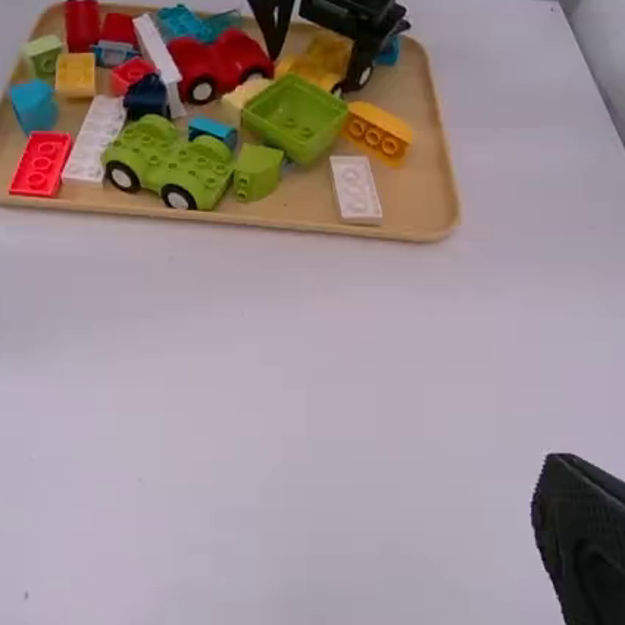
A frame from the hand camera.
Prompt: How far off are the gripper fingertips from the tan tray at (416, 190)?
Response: Around 41.3 centimeters

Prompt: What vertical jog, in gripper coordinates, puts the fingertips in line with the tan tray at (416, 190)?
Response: 6.8 centimeters down

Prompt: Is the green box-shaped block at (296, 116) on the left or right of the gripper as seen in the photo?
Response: Right

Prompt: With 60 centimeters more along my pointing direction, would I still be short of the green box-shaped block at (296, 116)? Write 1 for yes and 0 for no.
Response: 0

